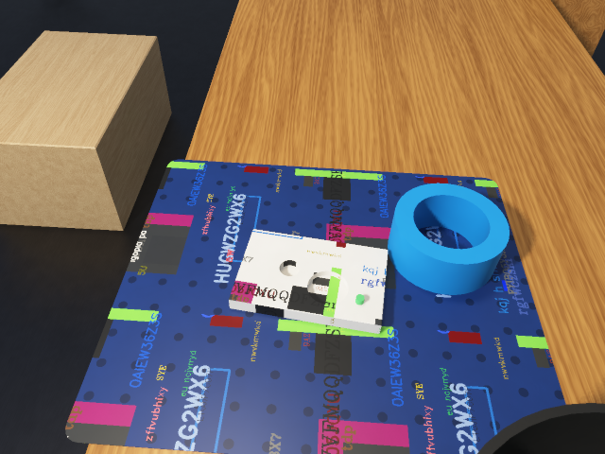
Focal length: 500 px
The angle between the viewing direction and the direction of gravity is 44 degrees.
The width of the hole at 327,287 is 0.04 meters.
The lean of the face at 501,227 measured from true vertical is 90 degrees.
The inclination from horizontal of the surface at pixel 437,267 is 90 degrees.
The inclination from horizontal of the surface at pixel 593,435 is 89 degrees.
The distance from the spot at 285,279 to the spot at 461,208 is 0.20 meters.
